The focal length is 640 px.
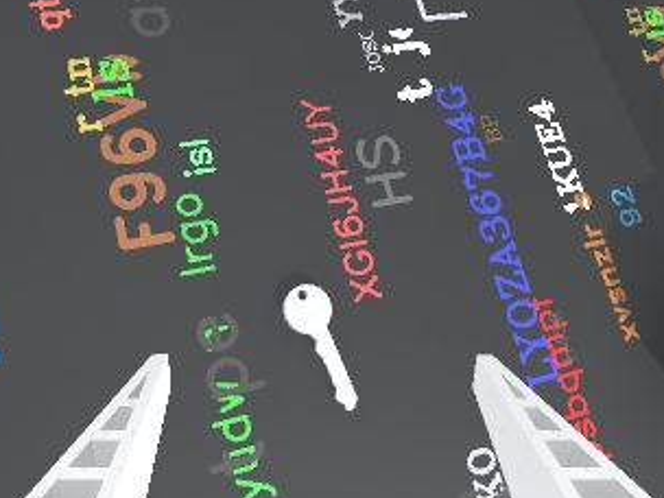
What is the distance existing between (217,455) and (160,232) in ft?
0.279

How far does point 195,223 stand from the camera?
0.825ft

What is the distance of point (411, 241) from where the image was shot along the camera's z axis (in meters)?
0.279

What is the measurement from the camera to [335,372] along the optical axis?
0.828 feet

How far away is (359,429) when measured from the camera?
25.3 centimetres

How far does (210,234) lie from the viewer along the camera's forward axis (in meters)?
0.252

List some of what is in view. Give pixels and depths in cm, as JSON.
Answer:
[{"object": "key", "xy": [315, 324], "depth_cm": 25.4}]

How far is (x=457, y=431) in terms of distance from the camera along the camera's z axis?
0.265 metres

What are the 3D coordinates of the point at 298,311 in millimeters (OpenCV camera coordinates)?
(-14, 24, 253)

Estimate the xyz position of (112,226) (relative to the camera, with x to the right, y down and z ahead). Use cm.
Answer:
(-8.4, -0.9, 24.1)

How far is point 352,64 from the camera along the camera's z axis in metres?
0.291

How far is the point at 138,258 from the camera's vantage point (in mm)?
241
